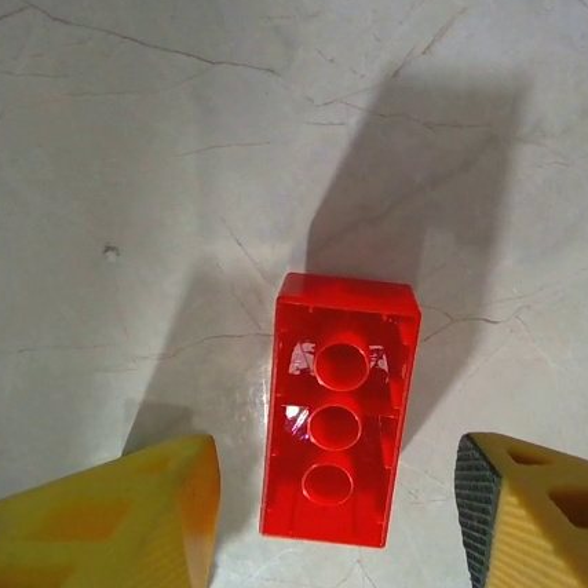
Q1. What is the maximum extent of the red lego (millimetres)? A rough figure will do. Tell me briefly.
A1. close to 66 mm

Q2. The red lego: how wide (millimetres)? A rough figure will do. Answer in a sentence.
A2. I'd put it at 31 mm.

